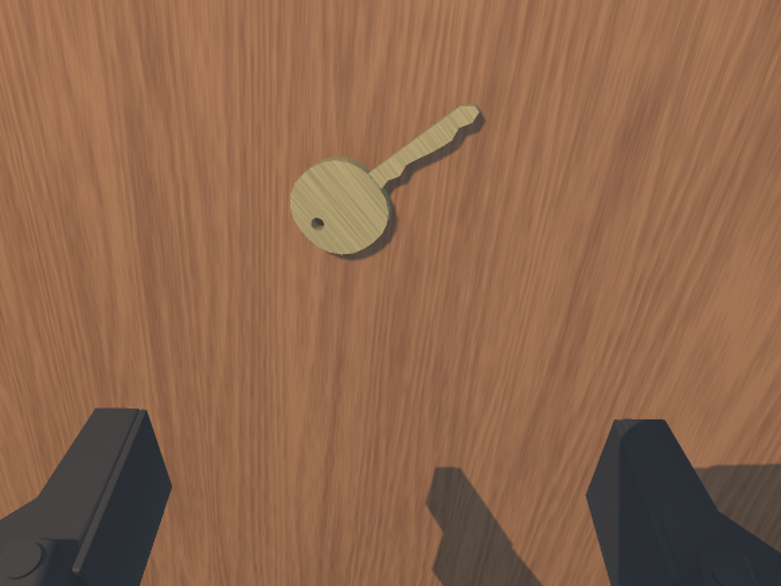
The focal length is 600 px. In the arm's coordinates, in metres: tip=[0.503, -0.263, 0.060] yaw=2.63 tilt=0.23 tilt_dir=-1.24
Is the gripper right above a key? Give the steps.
Key: at (362, 190)
Going straight down, the gripper lands at: (430, 256)
Error right in the picture: about -0.019 m
Error up in the picture: about 0.020 m
Picture right, in the arm's axes = (cos(yaw), sin(yaw)) = (cos(2.63), sin(2.63)) = (-0.872, 0.490)
Picture up, in the arm's axes = (-sin(yaw), cos(yaw)) = (-0.490, -0.872)
Move = error right * picture right + error up * picture up = -0.019 * (-0.872, 0.490) + 0.020 * (-0.490, -0.872) = (0.007, -0.027) m
Target = tip + move = (0.503, -0.263) + (0.007, -0.027) = (0.510, -0.290) m
Length of the move = sqrt(0.007^2 + (-0.027)^2) = 0.028 m
Lined up (within 0.02 m)? 0.028 >= 0.02, so no
